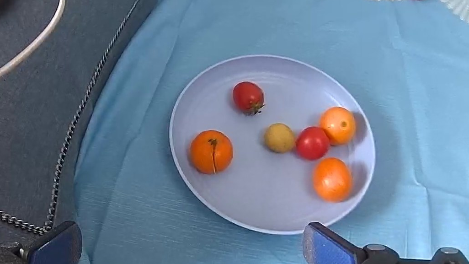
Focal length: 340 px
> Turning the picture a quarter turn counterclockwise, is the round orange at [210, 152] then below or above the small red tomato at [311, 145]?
below
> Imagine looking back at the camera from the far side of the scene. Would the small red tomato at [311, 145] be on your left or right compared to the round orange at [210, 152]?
left
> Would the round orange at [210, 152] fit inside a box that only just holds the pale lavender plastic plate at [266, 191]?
yes
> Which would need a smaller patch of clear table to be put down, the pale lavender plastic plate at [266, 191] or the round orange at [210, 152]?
the round orange
